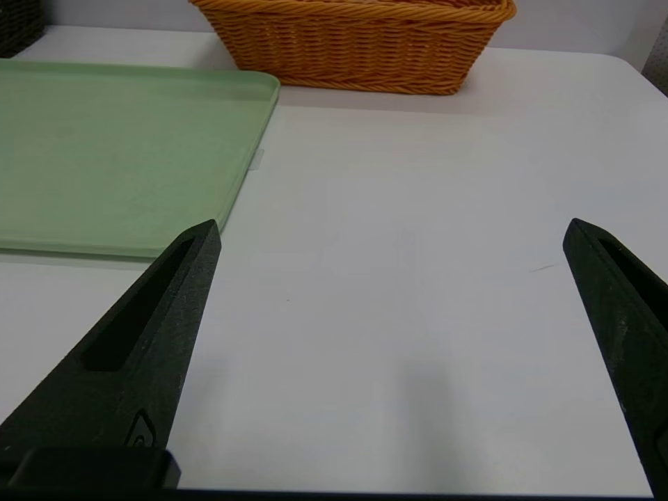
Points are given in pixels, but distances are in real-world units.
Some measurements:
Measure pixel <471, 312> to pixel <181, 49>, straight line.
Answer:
468 mm
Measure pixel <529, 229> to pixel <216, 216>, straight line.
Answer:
205 mm
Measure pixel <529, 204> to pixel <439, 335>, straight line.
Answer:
143 mm
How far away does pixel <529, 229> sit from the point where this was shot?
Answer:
291 mm
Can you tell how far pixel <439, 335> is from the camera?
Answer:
227 mm
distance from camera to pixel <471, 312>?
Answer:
238 mm
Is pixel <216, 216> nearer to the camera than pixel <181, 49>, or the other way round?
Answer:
pixel <216, 216>
